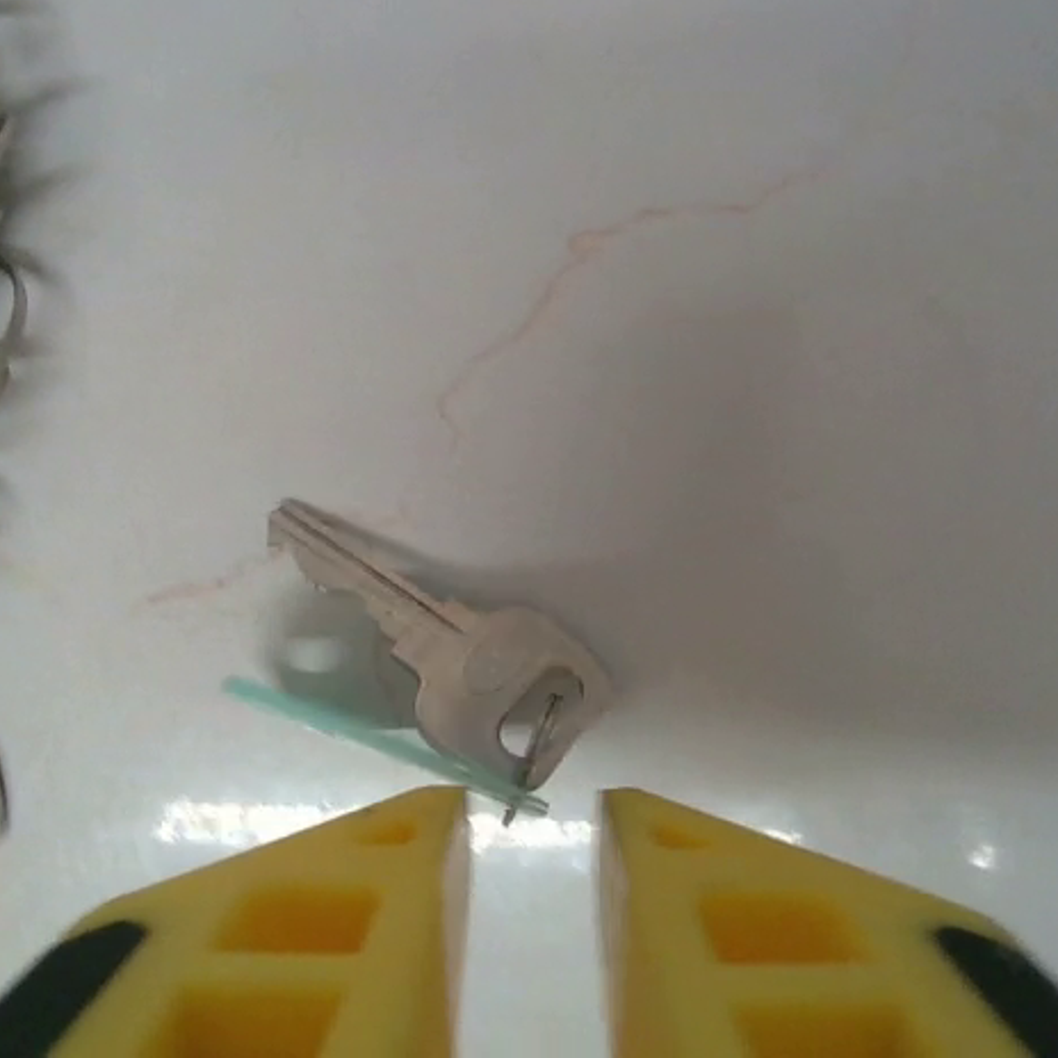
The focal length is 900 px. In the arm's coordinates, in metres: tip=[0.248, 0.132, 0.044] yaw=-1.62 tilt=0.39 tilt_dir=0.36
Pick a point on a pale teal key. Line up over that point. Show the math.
Pale teal key: at (443, 641)
Going straight down, the gripper lands at: (570, 729)
Gap right in the picture ≈ -0.019 m
Gap up in the picture ≈ 0.011 m
Picture right, in the arm's axes = (cos(yaw), sin(yaw)) = (cos(-1.62), sin(-1.62)) = (-0.049, -0.999)
Picture up, in the arm's axes = (-sin(yaw), cos(yaw)) = (0.999, -0.049)
Move = gap right · picture right + gap up · picture up = -0.019 · (-0.049, -0.999) + 0.011 · (0.999, -0.049) = (0.012, 0.018) m
Goal = tip + move = (0.248, 0.132) + (0.012, 0.018) = (0.260, 0.150) m
Length of the move = √(0.012² + 0.018²) = 0.022 m
Lined up to begin with (within 0.02 m)? 0.022 ≥ 0.02, so no
